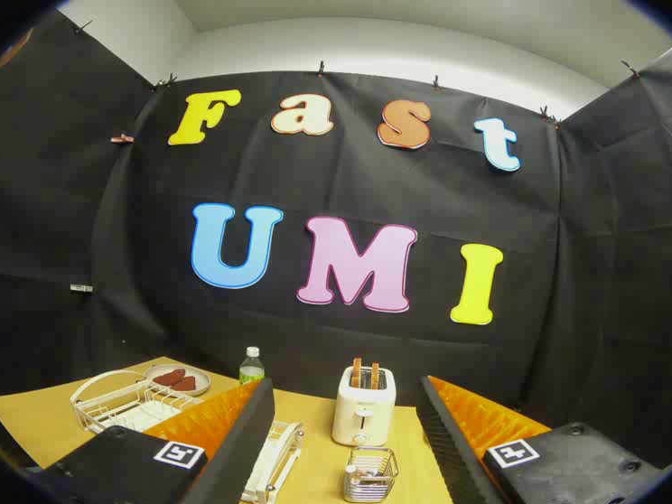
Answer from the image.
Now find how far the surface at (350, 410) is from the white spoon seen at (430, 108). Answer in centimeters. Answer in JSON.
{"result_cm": null}
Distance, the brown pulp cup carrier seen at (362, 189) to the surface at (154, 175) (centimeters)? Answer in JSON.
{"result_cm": null}
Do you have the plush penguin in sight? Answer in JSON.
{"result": false}
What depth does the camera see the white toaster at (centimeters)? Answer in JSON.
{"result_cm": 48.2}
